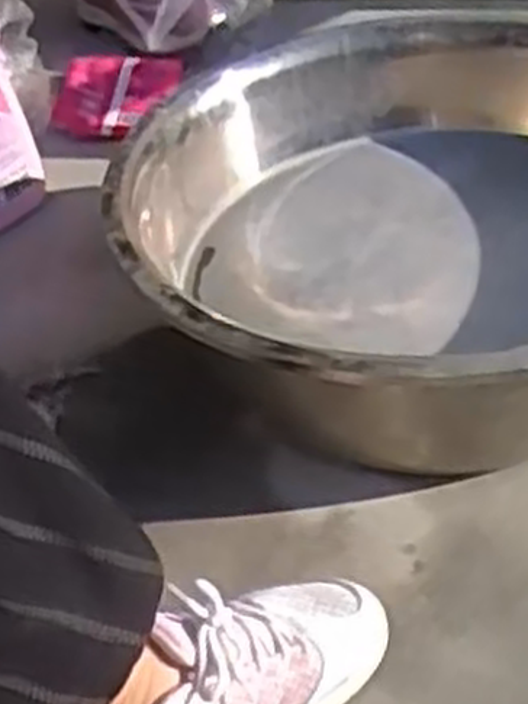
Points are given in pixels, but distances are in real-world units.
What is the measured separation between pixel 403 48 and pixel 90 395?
0.410 metres

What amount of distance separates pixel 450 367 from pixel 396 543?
17.4 centimetres

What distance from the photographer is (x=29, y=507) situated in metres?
0.537

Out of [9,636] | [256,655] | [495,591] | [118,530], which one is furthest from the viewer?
[495,591]

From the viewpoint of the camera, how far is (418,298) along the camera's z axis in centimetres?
86.5

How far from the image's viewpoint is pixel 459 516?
31.76 inches

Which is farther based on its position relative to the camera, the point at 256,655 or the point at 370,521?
the point at 370,521

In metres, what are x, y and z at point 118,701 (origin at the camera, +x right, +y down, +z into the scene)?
(-0.078, 0.186, 0.600)

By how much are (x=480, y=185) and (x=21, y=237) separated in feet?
1.416

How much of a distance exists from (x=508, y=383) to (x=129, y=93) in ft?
2.460

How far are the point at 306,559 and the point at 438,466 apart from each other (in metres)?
0.114

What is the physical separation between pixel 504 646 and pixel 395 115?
0.516 meters

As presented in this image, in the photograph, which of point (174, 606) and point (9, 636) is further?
point (174, 606)

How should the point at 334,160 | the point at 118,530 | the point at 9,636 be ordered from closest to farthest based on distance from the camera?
the point at 9,636, the point at 118,530, the point at 334,160

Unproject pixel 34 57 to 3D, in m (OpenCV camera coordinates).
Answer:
(-0.258, -0.329, 1.330)

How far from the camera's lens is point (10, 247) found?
109.7 centimetres

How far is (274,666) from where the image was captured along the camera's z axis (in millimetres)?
653

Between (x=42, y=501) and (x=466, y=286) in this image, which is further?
(x=466, y=286)

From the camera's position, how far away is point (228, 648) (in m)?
0.632

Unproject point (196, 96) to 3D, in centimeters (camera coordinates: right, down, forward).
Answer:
(-5.4, -20.4, 94.3)

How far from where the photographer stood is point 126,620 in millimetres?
591

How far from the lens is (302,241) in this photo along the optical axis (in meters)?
0.966

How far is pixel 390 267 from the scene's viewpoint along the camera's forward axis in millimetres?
907
